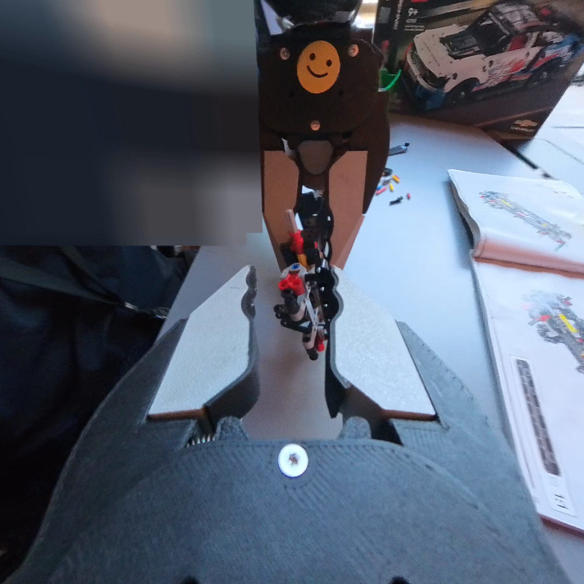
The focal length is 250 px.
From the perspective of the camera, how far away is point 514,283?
282 mm

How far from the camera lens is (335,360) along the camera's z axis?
3.03 inches

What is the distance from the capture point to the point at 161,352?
0.258ft

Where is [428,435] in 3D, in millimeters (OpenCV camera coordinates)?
(32, 34, 58)

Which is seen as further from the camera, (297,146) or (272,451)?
(297,146)

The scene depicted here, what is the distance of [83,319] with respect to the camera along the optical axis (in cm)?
23.3

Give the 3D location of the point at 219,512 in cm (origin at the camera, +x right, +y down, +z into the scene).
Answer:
(-1.3, 3.8, 4.3)

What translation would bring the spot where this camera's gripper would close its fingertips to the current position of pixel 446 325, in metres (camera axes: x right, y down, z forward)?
(0.160, 0.049, 0.100)

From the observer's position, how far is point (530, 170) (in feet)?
1.55

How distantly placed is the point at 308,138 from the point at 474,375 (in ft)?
0.79

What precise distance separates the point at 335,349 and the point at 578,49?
32.90 inches

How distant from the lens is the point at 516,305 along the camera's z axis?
0.856ft

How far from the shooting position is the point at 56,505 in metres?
0.05

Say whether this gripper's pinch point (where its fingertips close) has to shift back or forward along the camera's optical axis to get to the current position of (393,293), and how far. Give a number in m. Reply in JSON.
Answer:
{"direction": "forward", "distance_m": 0.129}

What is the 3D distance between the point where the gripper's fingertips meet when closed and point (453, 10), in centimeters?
80.5

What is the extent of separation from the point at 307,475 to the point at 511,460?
0.151 ft

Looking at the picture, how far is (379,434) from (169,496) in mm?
50

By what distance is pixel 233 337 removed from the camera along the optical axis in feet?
0.28

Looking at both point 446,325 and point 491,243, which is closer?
point 446,325

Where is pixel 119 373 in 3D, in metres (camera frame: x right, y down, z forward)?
(-0.182, 0.086, 0.257)

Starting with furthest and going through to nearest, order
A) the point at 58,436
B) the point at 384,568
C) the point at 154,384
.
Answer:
the point at 58,436, the point at 154,384, the point at 384,568

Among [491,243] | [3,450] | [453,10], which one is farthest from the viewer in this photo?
[453,10]

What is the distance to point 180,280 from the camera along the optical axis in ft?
1.32

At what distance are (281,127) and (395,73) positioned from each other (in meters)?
0.75

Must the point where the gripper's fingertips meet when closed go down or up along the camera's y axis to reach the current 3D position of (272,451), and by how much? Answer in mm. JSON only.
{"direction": "down", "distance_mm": 47}

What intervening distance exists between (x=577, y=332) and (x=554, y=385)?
7.6 centimetres

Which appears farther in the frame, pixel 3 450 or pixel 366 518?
pixel 3 450
